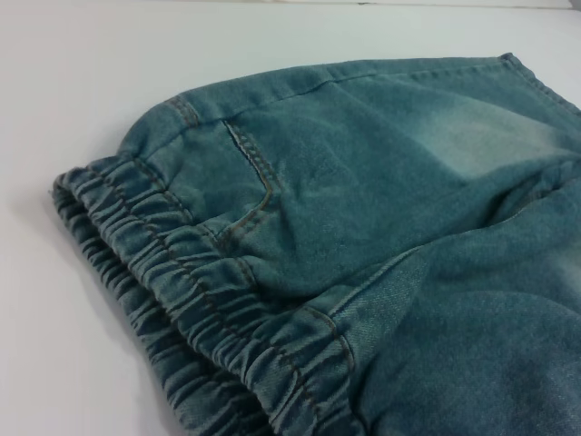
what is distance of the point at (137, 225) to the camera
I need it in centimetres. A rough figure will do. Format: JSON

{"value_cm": 25}

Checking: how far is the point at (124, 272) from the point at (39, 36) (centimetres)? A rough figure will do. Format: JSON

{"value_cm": 19}

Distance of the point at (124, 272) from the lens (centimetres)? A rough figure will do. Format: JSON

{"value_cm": 24}

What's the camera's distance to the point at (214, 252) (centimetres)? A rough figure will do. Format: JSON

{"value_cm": 25}

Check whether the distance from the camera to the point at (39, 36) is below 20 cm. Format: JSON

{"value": false}

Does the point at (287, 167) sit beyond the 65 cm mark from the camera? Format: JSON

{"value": false}

